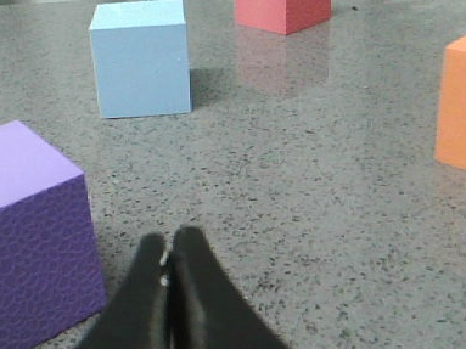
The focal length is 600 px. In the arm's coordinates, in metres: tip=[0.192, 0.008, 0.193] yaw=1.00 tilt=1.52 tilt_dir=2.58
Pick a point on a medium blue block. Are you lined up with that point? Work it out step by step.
Medium blue block: pixel (139, 35)
Where the gripper would land if lowered straight down: below the picture
Offset right in the picture ≈ -0.025 m
Offset up in the picture ≈ 0.263 m
Picture right, in the arm's axes = (cos(yaw), sin(yaw)) = (cos(1.00), sin(1.00)) = (0.540, 0.841)
Picture up, in the arm's axes = (-sin(yaw), cos(yaw)) = (-0.841, 0.540)
Move = offset right * picture right + offset up * picture up = -0.025 * (0.540, 0.841) + 0.263 * (-0.841, 0.540) = (-0.235, 0.121) m
Target = tip + move = (0.192, 0.008) + (-0.235, 0.121) = (-0.043, 0.129) m
Length of the move = sqrt((-0.235)^2 + 0.121^2) = 0.264 m
Lined up (within 0.02 m)? 0.264 >= 0.02, so no
